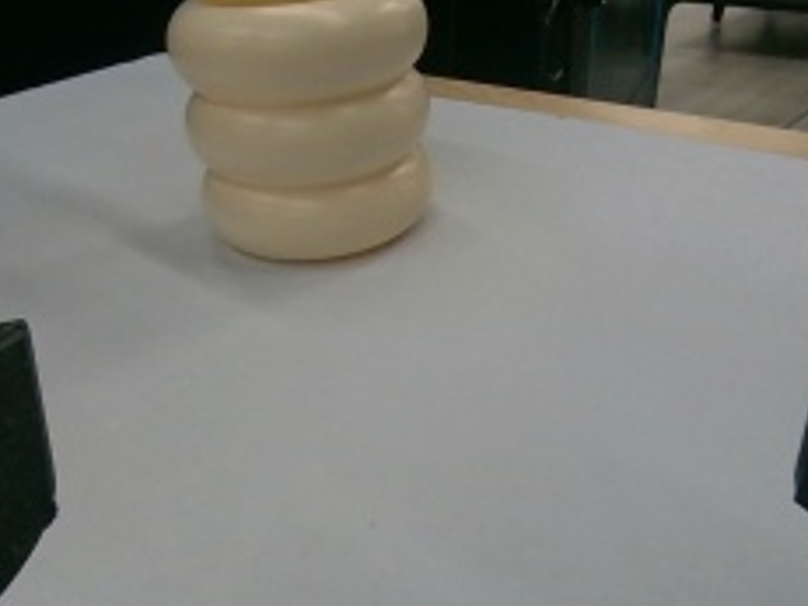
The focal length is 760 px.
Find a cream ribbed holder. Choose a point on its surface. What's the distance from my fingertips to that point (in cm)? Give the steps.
Where the fingertips would meet: at (429, 404), depth ≈ 11.2 cm
Cream ribbed holder: at (295, 54), depth ≈ 26.6 cm
Ahead = object depth - fingertip depth = 26.6 - 11.2 = 15.4 cm
Right of the fingertips ≈ -3.5 cm
Down from the fingertips ≈ -11.4 cm
Distance = sqrt(ahead^2 + right^2 + down^2) = sqrt(15.4^2 + (-3.5)^2 + (-11.4)^2) = 19.5 cm
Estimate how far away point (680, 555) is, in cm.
17.9
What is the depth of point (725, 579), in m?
0.172
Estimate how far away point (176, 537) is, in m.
0.197
